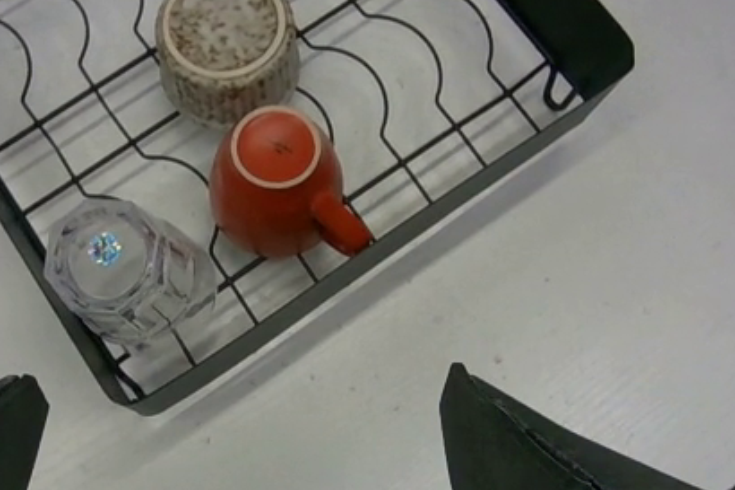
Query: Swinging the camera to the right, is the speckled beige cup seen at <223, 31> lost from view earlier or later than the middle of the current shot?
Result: earlier
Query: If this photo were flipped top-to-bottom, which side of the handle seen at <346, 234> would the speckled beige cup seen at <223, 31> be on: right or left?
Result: left
